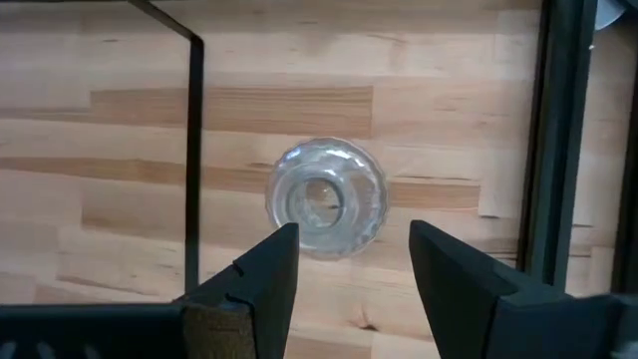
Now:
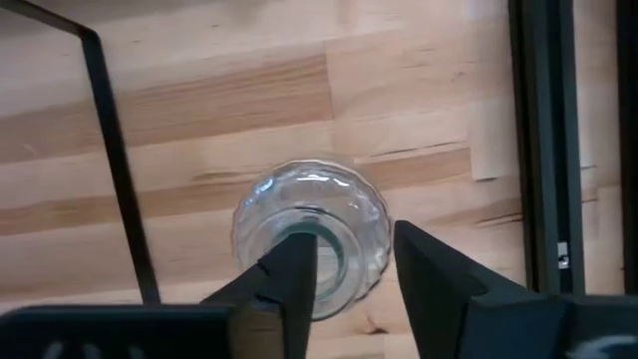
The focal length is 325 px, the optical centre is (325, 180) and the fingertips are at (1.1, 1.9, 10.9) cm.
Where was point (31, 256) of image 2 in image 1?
[114, 199]
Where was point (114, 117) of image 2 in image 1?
[199, 105]
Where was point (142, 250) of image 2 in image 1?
[194, 214]
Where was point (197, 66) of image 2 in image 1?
[272, 78]
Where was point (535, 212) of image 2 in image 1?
[527, 253]
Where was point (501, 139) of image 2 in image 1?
[510, 185]
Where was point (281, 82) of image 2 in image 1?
[334, 102]
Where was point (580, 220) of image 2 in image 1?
[566, 268]
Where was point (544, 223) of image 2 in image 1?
[532, 264]
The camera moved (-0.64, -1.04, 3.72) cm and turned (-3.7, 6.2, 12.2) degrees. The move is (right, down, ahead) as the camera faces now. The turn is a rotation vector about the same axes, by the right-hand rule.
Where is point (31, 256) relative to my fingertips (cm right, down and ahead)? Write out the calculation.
In image 1: (114, 199)
Lens distortion: small
With the camera's turn undone = (114, 199) rotated by (3.7, -6.2, -12.2) degrees = (69, 230)
Parallax in x = 69 − 31 = 38 px
Pixels from centre = 69 − 325 = -256 px
Depth = (focal length × move right − pixels from centre × move ahead) ÷ parallax = (325 × (-0.64) − (-256) × 3.72) ÷ 38 = (-208 − (-952.32)) ÷ 38 = 744.32 ÷ 38 = 19.6 cm
Right of the camera ≈ -18.0 cm
Down from the camera ≈ 4.7 cm
Offset = (right, down, depth) − fingertips = (-18.0, 4.7, 19.6) − (1.1, 1.9, 10.9) = (-19.1, 2.8, 8.7) cm
Would the fingertips close on that exact spot? no
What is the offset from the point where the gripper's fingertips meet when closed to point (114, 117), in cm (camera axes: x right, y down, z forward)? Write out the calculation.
In image 1: (199, 105)
Lens distortion: small, but the shift is too small to rely on once the turn is undone
Estimated depth ≈ 18.6 cm
Right of the camera ≈ -12.3 cm
Down from the camera ≈ -3.7 cm
Offset = (right, down, depth) − fingertips = (-12.3, -3.7, 18.6) − (1.1, 1.9, 10.9) = (-13.4, -5.6, 7.7) cm
Would the fingertips close on that exact spot? no
